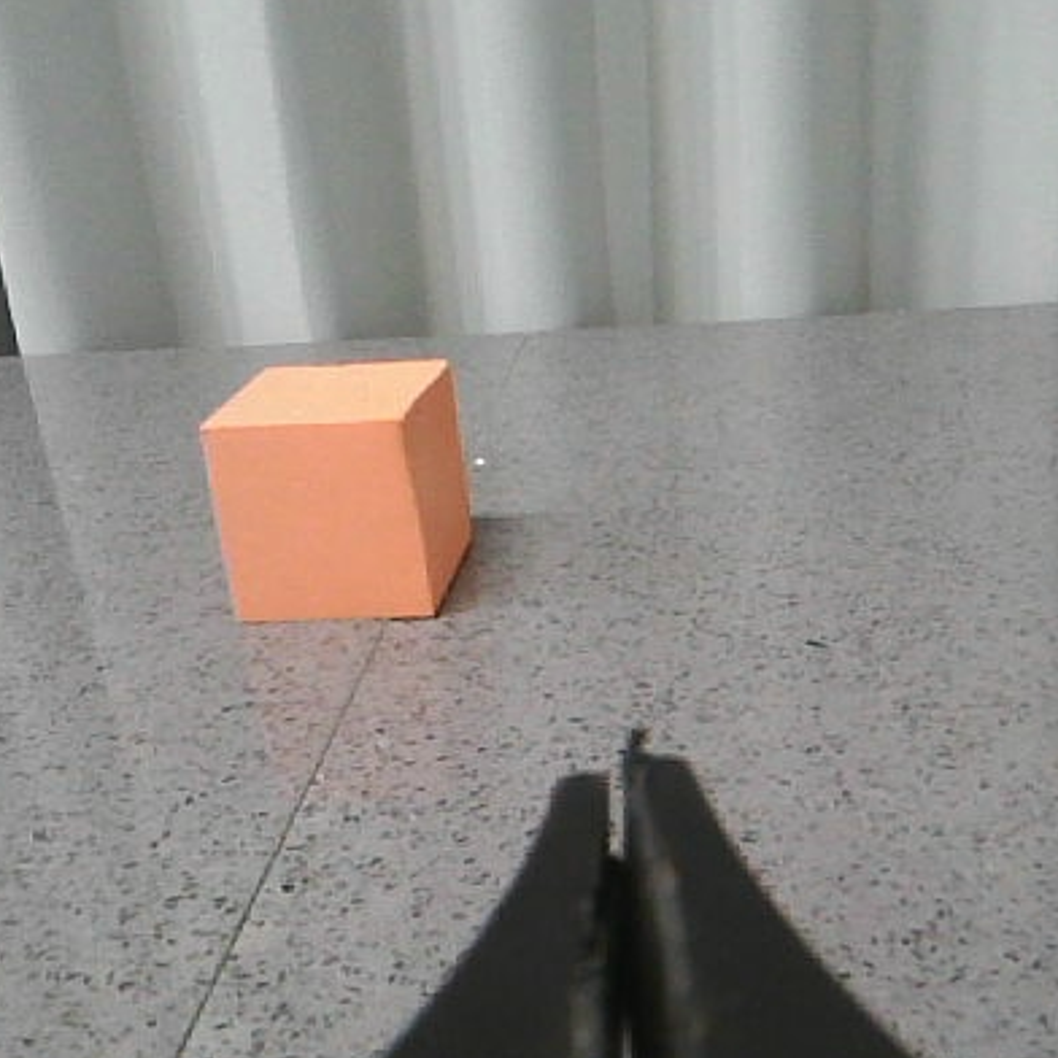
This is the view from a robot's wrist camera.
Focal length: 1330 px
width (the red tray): Not in this picture
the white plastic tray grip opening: Not in frame
